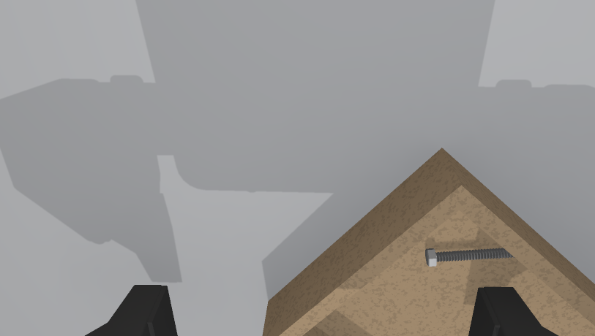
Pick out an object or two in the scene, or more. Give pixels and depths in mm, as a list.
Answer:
- bolt [464,255]: 129 mm

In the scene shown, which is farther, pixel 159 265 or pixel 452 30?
pixel 159 265

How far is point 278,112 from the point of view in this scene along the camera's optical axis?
11.9 centimetres

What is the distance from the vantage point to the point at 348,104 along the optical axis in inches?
4.61

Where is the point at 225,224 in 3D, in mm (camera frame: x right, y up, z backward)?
(-21, -17, -137)

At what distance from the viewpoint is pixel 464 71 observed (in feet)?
0.366

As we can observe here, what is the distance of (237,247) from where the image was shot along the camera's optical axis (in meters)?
0.140

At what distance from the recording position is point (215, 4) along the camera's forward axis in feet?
0.355

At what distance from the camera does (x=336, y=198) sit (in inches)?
5.12

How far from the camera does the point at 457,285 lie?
138mm

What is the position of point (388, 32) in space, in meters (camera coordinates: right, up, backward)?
(0.022, 0.032, -0.108)

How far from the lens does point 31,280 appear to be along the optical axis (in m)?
0.152

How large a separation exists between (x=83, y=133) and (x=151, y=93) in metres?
0.023

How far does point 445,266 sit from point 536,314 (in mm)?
35

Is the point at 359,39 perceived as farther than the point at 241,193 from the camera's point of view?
No

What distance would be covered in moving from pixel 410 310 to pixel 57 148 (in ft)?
0.375

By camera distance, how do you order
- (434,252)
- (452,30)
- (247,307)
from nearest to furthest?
(452,30) → (434,252) → (247,307)
